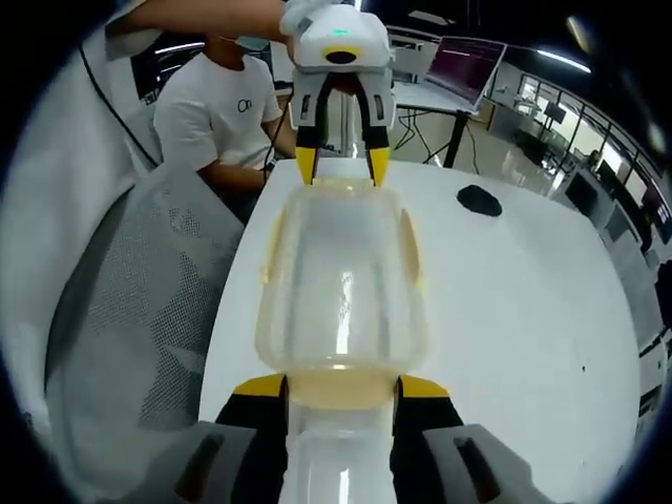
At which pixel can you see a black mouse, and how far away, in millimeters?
(479, 200), 356 millimeters

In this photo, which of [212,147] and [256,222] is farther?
[212,147]

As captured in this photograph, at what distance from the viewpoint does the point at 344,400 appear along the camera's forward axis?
0.349ft

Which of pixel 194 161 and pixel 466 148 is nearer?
pixel 194 161

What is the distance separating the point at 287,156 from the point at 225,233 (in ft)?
2.10

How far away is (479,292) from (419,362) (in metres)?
0.14

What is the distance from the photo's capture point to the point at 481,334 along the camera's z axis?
9.05 inches

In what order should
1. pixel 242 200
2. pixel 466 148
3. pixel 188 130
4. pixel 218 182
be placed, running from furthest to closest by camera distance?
pixel 466 148, pixel 242 200, pixel 218 182, pixel 188 130

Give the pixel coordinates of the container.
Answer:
(341, 284)

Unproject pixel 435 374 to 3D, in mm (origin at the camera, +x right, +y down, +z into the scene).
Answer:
(108, 118, 207)

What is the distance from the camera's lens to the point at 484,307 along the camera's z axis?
0.825 feet

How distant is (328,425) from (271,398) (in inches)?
5.71

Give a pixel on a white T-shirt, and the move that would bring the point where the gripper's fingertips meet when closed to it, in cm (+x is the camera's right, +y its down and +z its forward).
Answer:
(221, 116), offset (-34.7, -49.4, 33.7)

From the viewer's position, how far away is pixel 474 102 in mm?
347

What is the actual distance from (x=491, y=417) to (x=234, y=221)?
0.46 metres

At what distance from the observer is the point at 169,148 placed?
393 mm

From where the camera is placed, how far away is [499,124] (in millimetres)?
2736

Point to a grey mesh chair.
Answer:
(137,305)

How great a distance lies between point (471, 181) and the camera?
16.97 inches

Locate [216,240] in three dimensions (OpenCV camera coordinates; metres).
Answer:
(-0.180, -0.040, 0.296)

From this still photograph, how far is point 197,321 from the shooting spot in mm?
250
